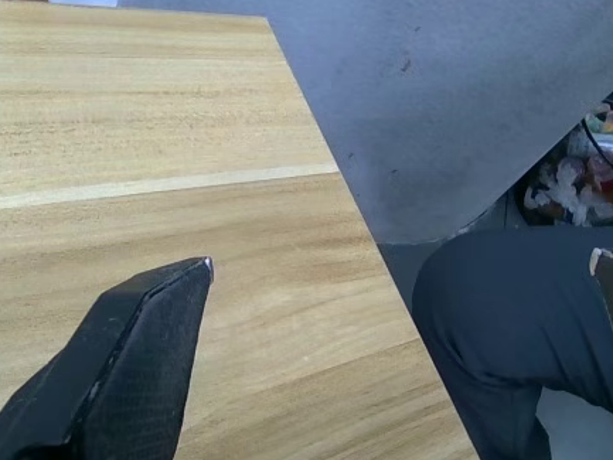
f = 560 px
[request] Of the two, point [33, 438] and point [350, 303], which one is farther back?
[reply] point [350, 303]
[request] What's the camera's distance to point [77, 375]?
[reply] 68 millimeters
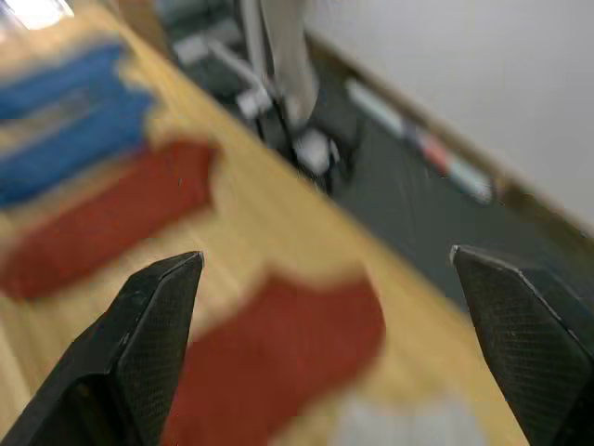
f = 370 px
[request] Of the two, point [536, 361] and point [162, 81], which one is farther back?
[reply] point [162, 81]
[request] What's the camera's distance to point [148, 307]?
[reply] 69 millimeters
